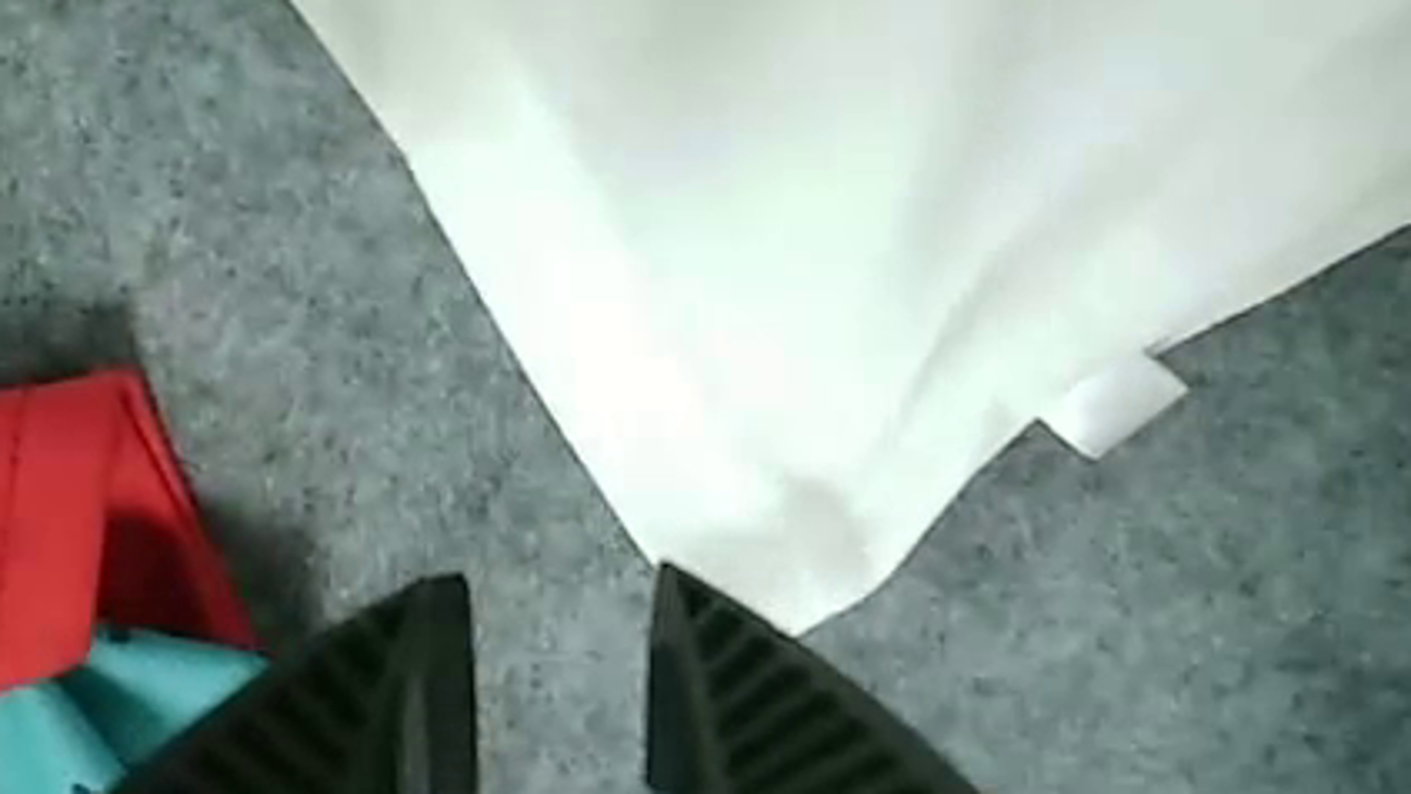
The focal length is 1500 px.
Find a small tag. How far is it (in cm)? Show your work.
Location: (1122, 398)
Endpoints: (1065, 438), (1161, 366)
Apparent size = √((1161 - 1065)² + (438 - 366)²) = 120 px
Physical size ≈ 1.5 cm
Distance = focal length · physical size / apparent size = 1500 · 1.5 / 120 = 18.8 cm
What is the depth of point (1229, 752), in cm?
20.8
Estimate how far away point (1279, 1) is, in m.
0.17
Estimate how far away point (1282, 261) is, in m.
0.18
